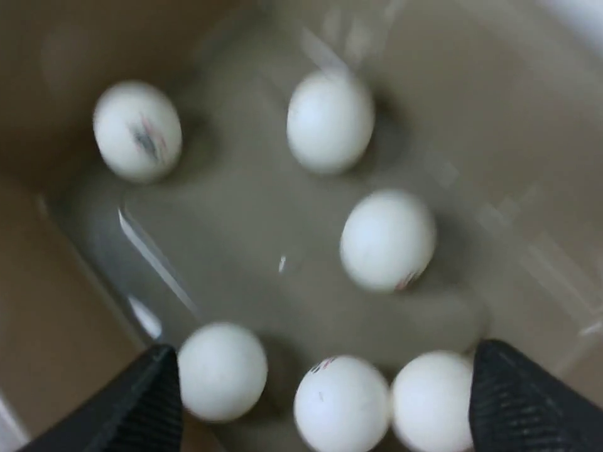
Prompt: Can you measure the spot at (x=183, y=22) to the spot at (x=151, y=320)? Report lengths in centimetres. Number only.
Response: 15.3

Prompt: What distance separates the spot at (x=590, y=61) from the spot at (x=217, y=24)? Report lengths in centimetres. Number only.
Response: 19.4

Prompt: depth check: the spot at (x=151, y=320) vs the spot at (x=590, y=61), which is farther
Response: spot at (x=151, y=320)

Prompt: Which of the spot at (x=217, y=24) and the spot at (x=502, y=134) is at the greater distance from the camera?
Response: spot at (x=217, y=24)

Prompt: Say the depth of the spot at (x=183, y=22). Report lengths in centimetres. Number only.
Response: 29.6

